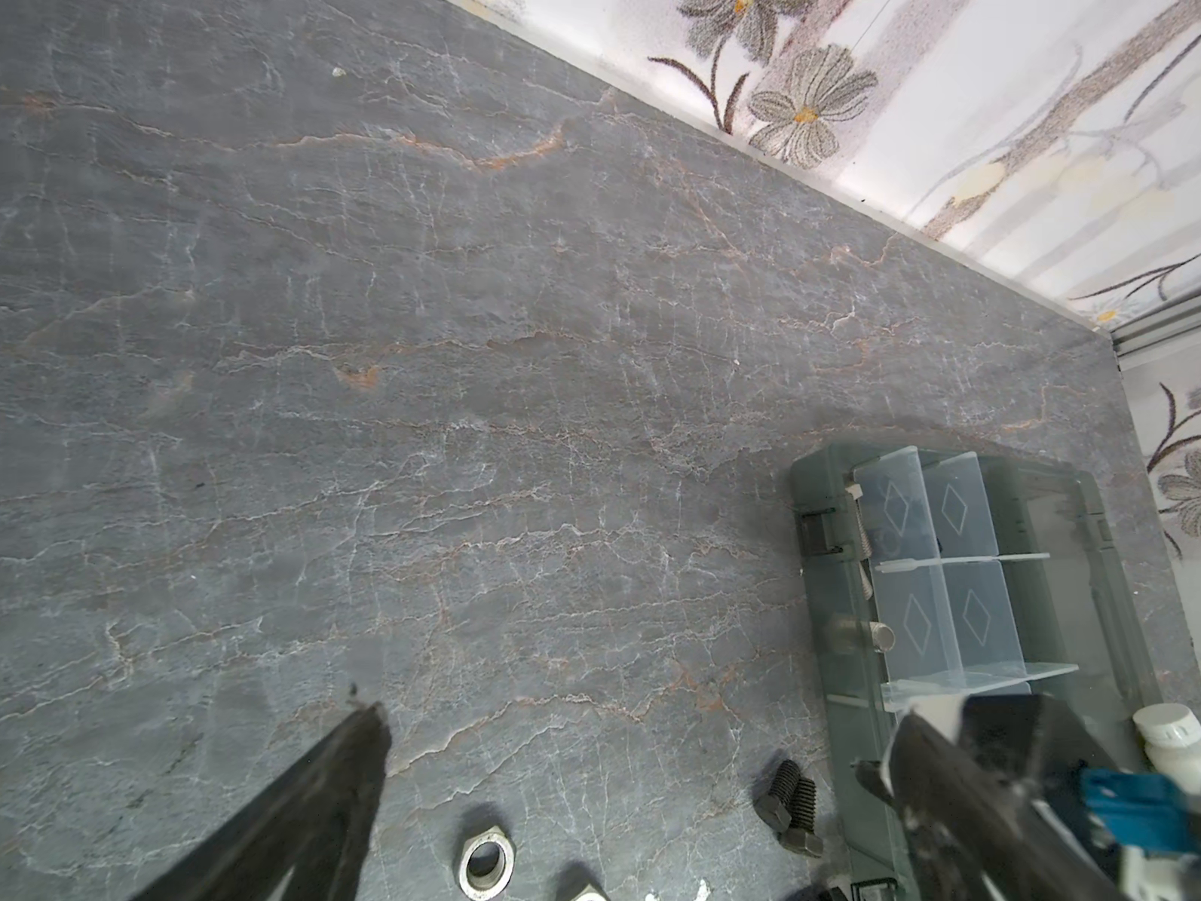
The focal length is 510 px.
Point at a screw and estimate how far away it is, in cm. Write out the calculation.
Position in the image: (768, 805)
Edges: (765, 823), (799, 772)
Size in the image = sqrt((799 - 765)**2 + (823 - 772)**2) = 61 px
Actual size ~ 3.2 cm
Distance = focal length * actual size / size in the image = 510 * 3.2 / 61 = 26.8 cm
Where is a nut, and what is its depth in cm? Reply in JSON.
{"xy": [477, 874], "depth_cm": 22.1}
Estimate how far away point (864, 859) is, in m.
0.29
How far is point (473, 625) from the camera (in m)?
0.25
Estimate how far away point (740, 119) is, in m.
0.45
